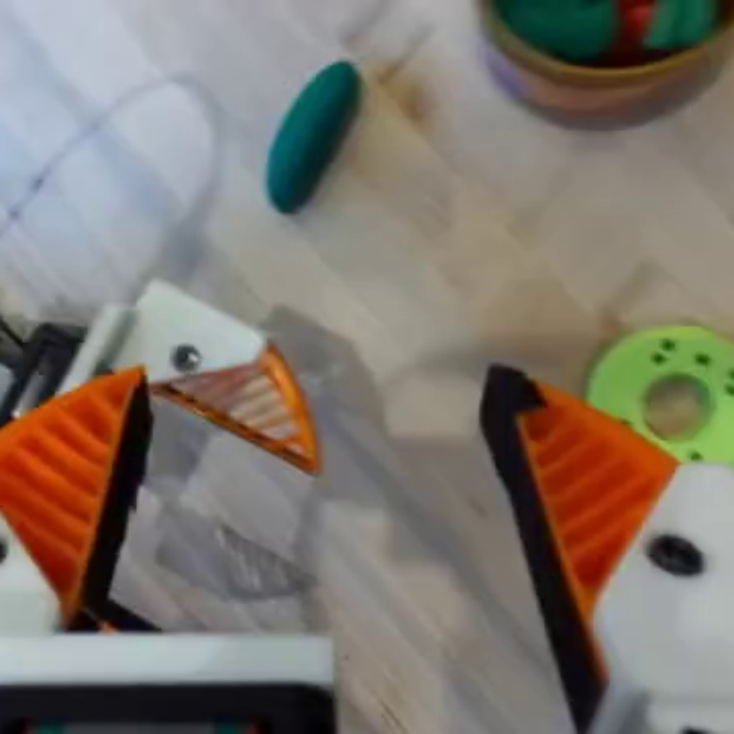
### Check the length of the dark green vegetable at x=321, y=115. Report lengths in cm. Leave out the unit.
9.0

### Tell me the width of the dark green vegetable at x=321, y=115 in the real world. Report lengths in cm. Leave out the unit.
3.5

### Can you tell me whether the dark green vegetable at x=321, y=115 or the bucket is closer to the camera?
bucket

